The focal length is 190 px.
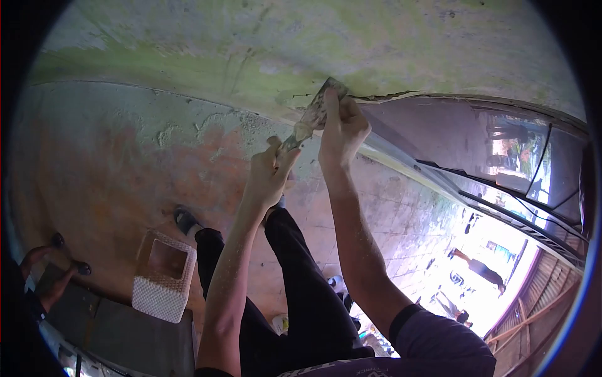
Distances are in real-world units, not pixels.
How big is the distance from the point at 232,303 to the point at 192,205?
75.0 centimetres

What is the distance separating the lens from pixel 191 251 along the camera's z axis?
34.94 inches

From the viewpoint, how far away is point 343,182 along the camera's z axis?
0.927ft

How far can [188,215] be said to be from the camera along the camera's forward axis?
845 mm

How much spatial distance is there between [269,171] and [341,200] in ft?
0.40

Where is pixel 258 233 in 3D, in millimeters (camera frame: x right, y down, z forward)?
(-249, 258, 1096)

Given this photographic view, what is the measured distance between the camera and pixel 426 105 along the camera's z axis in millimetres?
257

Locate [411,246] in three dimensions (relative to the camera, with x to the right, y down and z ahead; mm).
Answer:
(1288, 661, 1922)

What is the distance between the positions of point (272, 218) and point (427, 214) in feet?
6.06

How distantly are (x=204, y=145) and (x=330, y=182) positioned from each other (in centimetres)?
76.9

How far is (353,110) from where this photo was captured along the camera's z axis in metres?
0.27

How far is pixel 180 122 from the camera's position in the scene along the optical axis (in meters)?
0.74

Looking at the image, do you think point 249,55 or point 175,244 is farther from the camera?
point 175,244

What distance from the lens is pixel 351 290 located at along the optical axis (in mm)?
327

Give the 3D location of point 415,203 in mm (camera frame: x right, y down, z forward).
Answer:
(1135, 132, 1673)

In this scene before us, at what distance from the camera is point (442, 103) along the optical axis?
21.0 centimetres

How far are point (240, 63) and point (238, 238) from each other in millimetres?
306

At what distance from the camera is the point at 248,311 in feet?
1.83

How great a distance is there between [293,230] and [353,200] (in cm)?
55.6
